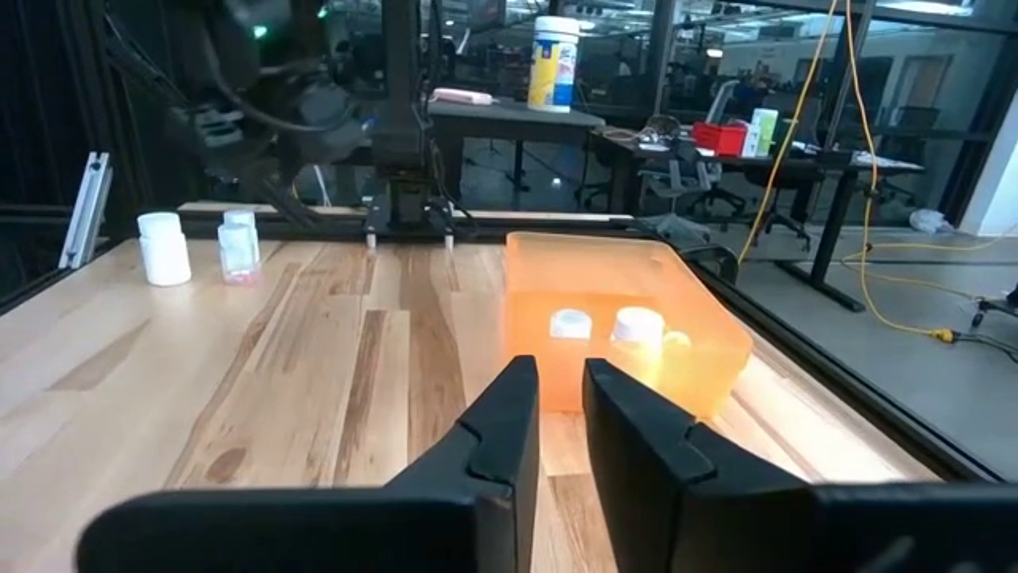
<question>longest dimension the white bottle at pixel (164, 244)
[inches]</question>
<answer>I'd put the white bottle at pixel (164, 244) at 3.1 in.</answer>
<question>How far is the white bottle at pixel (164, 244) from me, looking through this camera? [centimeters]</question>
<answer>Around 53.3 cm.</answer>
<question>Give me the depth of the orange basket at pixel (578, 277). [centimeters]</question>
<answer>The camera is 61.7 cm from the orange basket at pixel (578, 277).</answer>
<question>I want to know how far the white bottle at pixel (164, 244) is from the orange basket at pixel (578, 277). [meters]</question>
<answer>It comes to 0.450 m.</answer>
